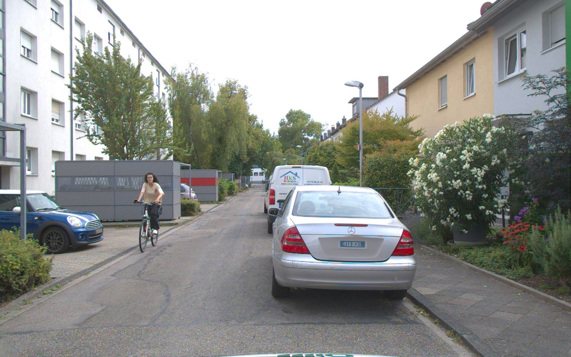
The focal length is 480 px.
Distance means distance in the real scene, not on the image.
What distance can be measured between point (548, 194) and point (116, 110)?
1905 centimetres

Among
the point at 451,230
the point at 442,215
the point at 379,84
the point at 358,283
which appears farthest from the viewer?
the point at 379,84

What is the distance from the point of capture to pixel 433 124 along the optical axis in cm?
2068

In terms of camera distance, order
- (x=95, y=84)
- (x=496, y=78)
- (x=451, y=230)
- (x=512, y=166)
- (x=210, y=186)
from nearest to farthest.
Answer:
1. (x=512, y=166)
2. (x=451, y=230)
3. (x=496, y=78)
4. (x=95, y=84)
5. (x=210, y=186)

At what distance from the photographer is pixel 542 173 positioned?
25.3 feet

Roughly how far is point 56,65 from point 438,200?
25922mm

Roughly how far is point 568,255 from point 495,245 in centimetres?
374

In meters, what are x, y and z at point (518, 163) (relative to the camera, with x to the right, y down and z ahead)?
(3.96, -0.20, 8.33)

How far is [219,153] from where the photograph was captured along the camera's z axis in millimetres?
50572

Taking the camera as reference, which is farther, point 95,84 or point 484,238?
point 95,84

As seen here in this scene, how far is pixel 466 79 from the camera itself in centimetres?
1738

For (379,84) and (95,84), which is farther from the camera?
(379,84)

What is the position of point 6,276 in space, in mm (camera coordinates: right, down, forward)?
(-3574, 1215, 6051)

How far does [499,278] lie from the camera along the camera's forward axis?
702 centimetres

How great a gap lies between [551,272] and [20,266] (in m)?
6.81

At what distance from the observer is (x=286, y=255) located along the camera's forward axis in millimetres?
5438

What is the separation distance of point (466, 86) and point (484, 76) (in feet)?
5.11

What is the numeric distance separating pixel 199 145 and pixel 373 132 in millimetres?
34013

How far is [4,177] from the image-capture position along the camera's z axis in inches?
883

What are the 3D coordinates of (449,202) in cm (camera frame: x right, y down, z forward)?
(311, 50, 936)

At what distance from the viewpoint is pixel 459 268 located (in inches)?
313

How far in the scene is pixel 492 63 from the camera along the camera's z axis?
15.2m

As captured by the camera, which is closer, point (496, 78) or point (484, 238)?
point (484, 238)
